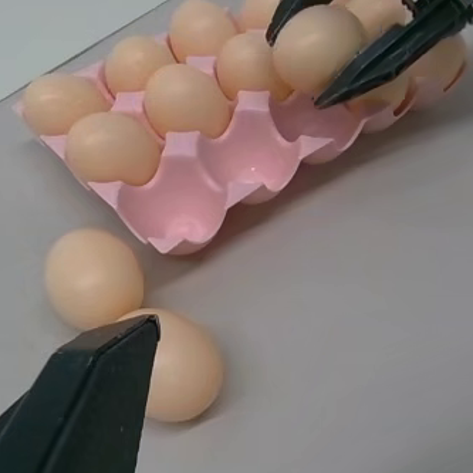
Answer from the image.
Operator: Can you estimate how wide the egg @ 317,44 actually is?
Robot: 43 millimetres.
